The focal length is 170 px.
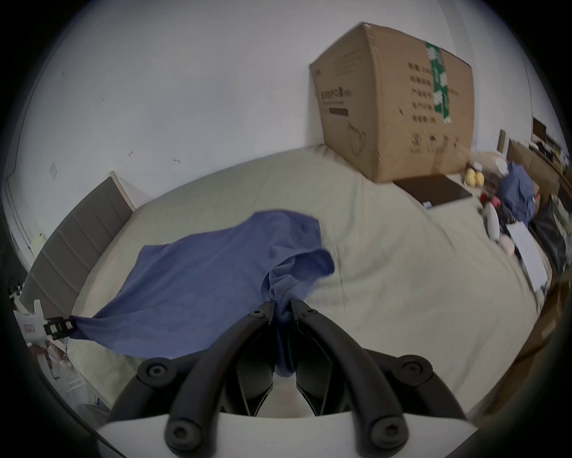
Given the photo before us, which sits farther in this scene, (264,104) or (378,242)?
(264,104)

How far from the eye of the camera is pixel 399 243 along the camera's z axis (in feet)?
0.97

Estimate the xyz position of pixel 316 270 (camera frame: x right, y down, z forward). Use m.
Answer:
(0.054, 0.073, 0.292)

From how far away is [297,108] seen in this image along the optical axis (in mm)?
812

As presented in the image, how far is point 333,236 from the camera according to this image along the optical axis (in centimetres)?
35.0

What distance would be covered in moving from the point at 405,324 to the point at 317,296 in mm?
152

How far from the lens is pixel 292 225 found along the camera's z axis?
38.7cm

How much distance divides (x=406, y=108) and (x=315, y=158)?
465mm

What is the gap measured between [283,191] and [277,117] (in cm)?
59.1

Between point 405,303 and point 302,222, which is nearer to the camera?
point 405,303

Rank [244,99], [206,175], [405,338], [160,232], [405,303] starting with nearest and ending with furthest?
[405,338] < [405,303] < [160,232] < [244,99] < [206,175]

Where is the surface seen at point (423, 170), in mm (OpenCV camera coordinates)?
(510, -218, 468)

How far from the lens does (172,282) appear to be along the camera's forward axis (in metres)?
0.33

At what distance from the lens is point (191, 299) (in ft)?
0.95

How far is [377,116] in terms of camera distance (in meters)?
0.35

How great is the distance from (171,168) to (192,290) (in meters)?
0.96

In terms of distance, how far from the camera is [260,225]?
39.9 cm

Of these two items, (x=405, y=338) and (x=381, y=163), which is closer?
(x=405, y=338)

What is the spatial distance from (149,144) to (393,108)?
1.26m

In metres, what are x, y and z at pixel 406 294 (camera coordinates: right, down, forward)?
(0.197, 0.107, 0.219)

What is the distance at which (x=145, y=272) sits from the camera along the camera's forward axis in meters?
0.36

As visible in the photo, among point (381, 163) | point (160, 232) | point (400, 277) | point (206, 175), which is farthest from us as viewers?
point (206, 175)

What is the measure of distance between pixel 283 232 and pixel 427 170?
0.60 m
